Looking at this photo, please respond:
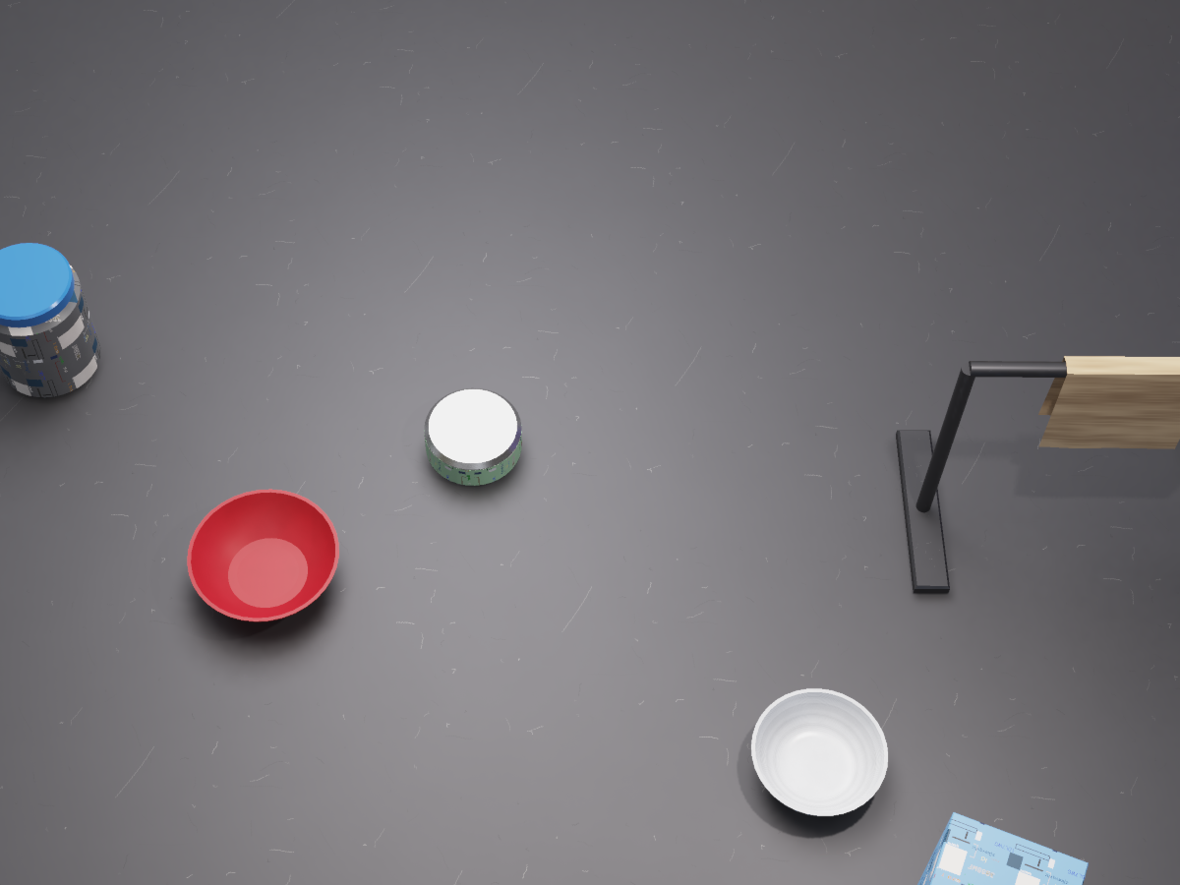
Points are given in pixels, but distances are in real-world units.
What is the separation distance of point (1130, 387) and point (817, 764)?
1.268 ft

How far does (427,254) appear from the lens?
1801 mm

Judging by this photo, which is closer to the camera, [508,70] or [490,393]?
[490,393]

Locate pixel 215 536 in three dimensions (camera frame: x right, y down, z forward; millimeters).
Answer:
(-316, 79, 1607)

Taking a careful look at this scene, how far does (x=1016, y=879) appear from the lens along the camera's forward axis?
1.31 meters

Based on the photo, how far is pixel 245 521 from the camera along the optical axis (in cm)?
162.1

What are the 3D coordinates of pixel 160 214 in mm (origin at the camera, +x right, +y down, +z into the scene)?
(-410, -218, 1819)

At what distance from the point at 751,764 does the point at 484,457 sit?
1.142 feet

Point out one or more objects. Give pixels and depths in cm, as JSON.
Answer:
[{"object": "bowl", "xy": [263, 555], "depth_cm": 161.8}]

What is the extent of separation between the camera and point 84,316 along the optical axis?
5.444 feet

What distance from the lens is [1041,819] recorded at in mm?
1511

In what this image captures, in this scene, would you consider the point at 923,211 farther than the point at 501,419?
Yes

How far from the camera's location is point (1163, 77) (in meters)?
1.95

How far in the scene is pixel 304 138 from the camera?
1875 mm

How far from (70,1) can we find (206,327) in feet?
1.49

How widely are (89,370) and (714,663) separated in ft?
2.02

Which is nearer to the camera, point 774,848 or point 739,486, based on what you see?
point 774,848

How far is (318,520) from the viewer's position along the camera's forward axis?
63.35 inches
